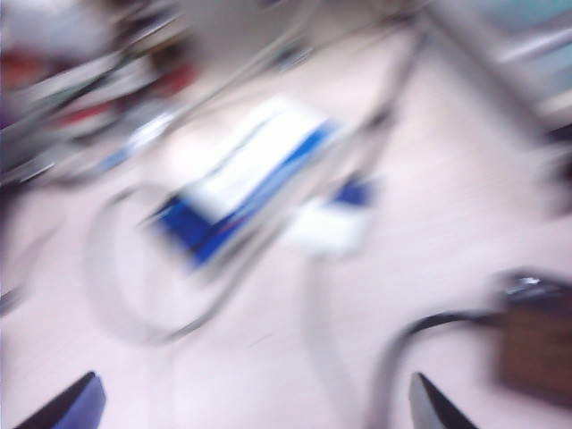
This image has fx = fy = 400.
The spot at <479, 269> appears at a camera distance of twenty-nine centimetres.
Straight-line distance, the spot at <479, 269> to the blue-and-white box @ <242, 179>: twenty-two centimetres.
From the lens, the spot at <41, 278> is about forty-five centimetres away.
Between the spot at <470, 320> and the spot at <197, 217>, the one that lies farther from the camera is the spot at <197, 217>.
Of the spot at <187, 160> and the blue-and-white box @ <242, 179>, the one nearer the lens is the blue-and-white box @ <242, 179>.
The camera is separated from the spot at <114, 55> by fifty-one centimetres.
